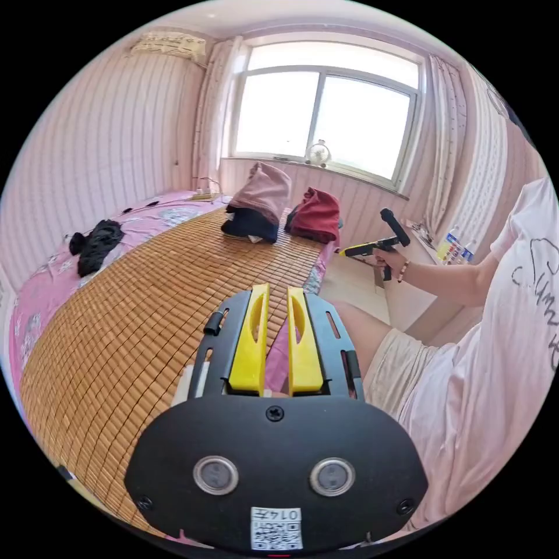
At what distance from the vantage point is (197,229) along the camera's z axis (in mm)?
786

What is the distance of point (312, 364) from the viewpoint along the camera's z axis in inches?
2.71

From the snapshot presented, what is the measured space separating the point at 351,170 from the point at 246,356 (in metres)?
1.913

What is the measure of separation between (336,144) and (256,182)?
4.399ft

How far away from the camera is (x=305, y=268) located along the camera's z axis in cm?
63.0

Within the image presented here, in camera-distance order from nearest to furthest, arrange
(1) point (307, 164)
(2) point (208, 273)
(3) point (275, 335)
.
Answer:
(3) point (275, 335)
(2) point (208, 273)
(1) point (307, 164)

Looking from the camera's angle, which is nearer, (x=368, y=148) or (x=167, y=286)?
(x=167, y=286)

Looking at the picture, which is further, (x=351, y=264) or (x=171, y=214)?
(x=351, y=264)

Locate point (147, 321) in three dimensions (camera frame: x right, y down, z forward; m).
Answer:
(-0.374, 0.100, 0.356)

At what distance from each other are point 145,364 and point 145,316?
0.512ft

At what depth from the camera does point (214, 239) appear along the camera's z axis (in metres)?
0.724

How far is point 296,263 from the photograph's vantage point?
0.646 metres

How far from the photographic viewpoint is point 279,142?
144.4cm

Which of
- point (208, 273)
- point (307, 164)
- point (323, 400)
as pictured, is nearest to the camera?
point (323, 400)

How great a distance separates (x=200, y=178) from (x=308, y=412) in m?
2.305

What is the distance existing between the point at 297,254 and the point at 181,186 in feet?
6.474

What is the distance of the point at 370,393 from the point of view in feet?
0.734

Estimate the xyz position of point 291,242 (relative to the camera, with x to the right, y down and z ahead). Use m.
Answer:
(0.045, -0.206, 0.772)

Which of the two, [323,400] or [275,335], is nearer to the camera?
[323,400]

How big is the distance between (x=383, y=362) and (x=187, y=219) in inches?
45.92

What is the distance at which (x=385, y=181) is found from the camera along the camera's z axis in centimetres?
129.1

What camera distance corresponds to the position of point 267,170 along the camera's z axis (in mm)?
697

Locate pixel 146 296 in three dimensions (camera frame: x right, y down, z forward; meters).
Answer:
(-0.438, 0.035, 0.422)
